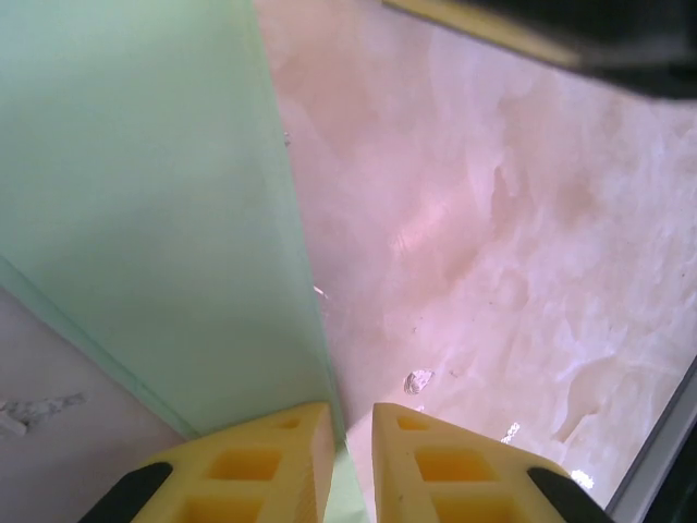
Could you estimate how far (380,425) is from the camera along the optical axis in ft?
0.25

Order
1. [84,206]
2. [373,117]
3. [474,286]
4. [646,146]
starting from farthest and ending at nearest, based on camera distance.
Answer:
1. [646,146]
2. [474,286]
3. [373,117]
4. [84,206]

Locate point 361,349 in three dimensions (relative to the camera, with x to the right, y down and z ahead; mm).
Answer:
(4, 19, 97)

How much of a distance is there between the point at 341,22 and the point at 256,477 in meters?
0.09

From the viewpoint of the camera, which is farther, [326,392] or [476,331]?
[476,331]

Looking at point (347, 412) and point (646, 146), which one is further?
point (646, 146)

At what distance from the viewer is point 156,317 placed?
0.231ft

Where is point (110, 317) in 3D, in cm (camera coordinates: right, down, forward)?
(-3.6, 0.8, 6.6)

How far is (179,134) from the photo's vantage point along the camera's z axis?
6.8cm

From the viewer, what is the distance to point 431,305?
0.11 metres

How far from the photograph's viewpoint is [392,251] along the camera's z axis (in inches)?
3.87

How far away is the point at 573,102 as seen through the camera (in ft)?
0.44

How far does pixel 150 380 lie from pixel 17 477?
2.2cm

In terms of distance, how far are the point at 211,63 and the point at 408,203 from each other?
0.166 feet

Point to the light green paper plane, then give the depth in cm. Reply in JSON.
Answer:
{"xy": [143, 196], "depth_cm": 6.7}

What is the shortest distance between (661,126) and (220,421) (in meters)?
0.20

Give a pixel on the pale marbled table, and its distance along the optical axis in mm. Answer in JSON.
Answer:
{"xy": [523, 274], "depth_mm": 130}

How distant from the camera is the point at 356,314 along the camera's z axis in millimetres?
95

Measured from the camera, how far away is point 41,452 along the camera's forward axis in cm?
6.4
